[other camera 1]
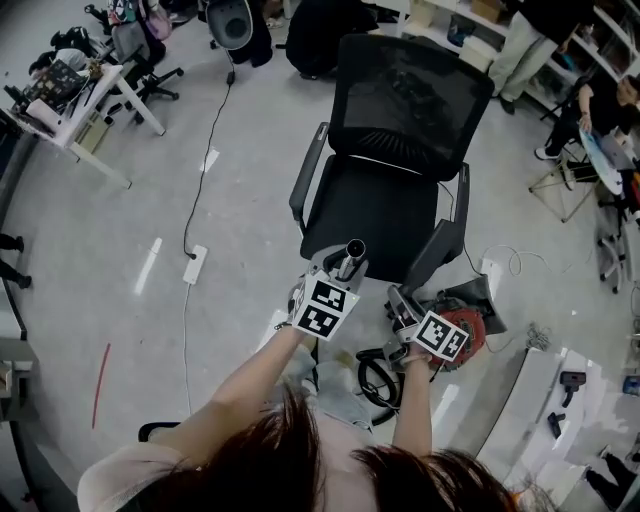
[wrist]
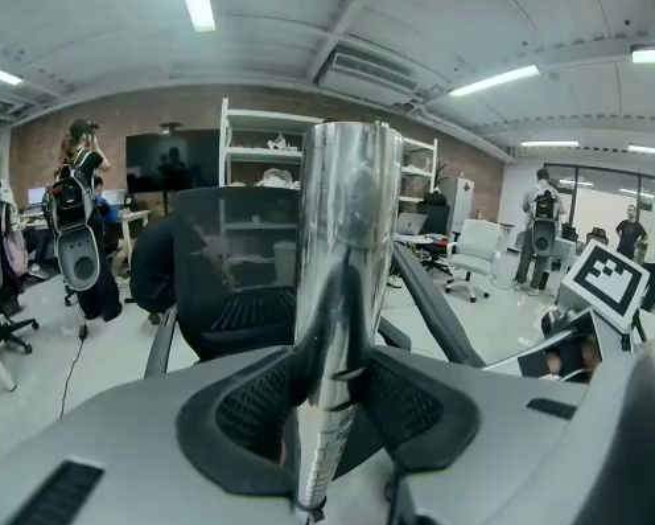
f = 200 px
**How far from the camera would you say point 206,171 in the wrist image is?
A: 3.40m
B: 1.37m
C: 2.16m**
C

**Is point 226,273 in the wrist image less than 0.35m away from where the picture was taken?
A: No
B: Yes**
A

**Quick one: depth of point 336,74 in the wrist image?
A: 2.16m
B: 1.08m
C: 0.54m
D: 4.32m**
A

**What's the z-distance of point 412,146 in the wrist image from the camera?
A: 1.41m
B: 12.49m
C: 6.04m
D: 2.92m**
D

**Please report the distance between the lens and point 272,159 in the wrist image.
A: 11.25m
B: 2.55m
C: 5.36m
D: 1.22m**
B

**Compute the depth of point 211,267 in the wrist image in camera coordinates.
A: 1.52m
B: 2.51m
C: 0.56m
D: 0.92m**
C

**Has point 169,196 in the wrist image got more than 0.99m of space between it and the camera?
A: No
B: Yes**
B

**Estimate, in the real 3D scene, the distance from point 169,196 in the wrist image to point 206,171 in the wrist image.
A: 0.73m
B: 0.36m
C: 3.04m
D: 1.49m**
A

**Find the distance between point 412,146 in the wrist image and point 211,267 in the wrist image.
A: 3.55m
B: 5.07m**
A

